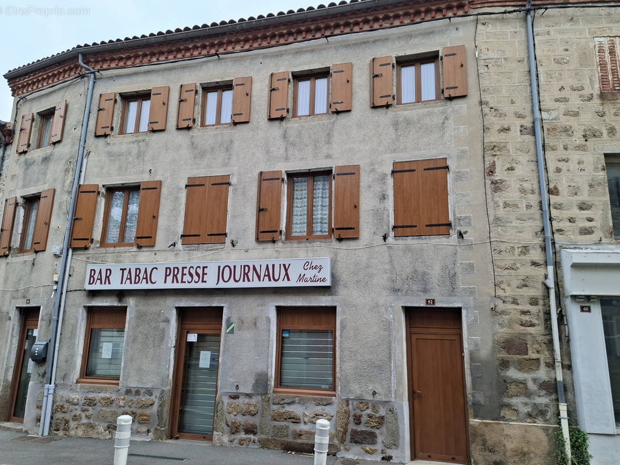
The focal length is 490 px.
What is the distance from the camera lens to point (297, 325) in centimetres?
835

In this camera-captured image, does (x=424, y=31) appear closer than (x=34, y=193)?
Yes

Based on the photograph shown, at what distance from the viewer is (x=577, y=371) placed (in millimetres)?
6822

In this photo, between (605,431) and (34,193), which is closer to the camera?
(605,431)

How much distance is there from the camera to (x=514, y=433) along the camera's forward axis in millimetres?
6853

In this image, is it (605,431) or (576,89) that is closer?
(605,431)

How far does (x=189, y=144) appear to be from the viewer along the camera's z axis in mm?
9622

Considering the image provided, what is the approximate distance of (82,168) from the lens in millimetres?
10149

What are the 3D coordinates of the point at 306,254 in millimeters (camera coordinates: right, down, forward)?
(-58, 377, 8398)

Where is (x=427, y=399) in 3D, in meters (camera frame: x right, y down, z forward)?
(1.81, 2.57, 7.53)

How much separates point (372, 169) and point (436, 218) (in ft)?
4.62

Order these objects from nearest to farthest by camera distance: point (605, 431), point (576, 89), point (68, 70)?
point (605, 431), point (576, 89), point (68, 70)

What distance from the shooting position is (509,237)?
7551 mm

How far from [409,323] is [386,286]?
2.27 ft

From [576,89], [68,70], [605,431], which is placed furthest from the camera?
[68,70]

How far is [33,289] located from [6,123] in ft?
14.7

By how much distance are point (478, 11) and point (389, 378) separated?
6451 mm

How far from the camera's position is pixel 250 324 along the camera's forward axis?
8.41 metres

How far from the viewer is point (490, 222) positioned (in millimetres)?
7663

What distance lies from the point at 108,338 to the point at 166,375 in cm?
162

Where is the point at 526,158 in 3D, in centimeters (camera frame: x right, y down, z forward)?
(346, -117, 780)

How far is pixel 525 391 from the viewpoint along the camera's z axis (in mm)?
7006

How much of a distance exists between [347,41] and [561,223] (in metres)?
5.00
